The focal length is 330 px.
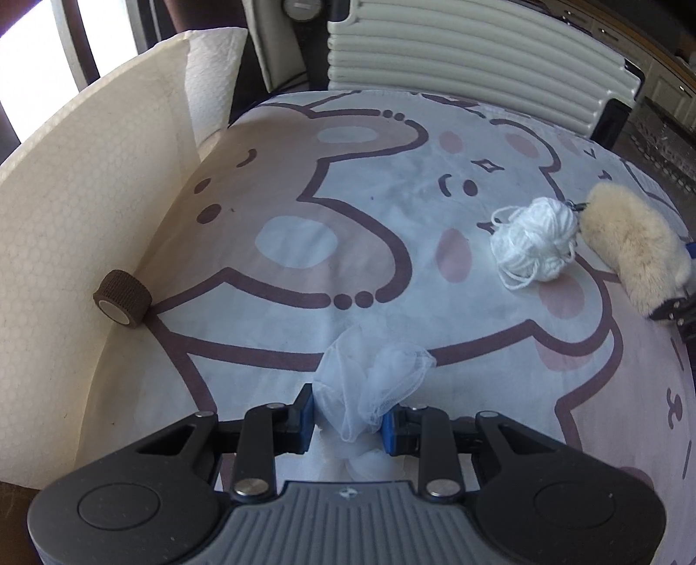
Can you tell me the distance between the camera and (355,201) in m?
0.262

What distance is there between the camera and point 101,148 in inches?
6.35

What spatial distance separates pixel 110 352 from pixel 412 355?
226 mm

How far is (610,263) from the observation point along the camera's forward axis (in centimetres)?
22.2

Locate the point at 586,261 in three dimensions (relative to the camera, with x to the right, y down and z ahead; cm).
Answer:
(22.0, -5.2, 23.6)

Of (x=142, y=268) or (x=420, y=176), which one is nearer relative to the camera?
(x=142, y=268)

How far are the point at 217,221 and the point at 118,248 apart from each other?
91mm

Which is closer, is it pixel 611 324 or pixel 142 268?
pixel 611 324

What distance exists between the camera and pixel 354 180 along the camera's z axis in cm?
27.6

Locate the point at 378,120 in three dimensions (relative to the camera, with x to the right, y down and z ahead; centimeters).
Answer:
(3.8, -23.5, 33.4)

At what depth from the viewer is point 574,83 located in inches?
11.28

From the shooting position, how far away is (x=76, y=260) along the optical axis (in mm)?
167

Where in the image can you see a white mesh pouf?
(374,383)

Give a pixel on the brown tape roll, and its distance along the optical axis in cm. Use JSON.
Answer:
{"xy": [123, 298], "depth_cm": 19.3}

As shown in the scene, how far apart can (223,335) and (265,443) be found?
0.467 ft

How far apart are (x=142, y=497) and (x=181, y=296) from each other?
0.201 m

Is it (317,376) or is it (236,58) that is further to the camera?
(236,58)

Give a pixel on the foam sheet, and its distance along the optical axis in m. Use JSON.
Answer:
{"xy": [87, 196], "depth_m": 0.162}

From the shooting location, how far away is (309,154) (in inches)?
11.80

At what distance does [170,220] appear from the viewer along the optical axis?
270 millimetres
